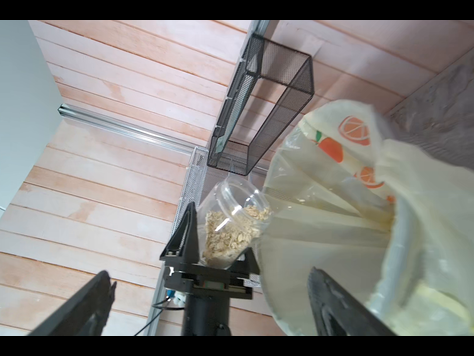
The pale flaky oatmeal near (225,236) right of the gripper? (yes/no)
Yes
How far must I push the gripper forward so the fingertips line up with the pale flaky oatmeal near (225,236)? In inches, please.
The remaining forward travel before the fingers are even with the pale flaky oatmeal near (225,236) is 4.4 inches.
